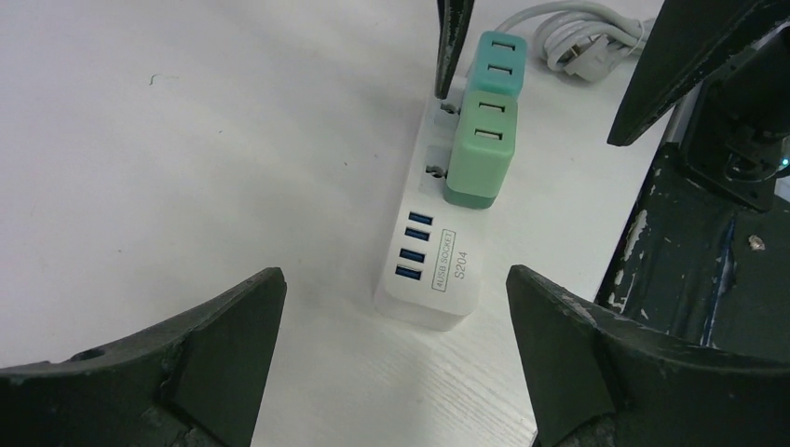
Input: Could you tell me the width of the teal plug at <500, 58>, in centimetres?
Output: 2.6
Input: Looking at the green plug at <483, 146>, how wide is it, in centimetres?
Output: 2.6
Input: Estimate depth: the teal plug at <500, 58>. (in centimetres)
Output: 20.7
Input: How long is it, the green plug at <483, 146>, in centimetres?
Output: 5.8
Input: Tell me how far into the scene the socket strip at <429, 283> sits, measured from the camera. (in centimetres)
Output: 19.5
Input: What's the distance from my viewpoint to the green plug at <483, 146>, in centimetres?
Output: 17.8
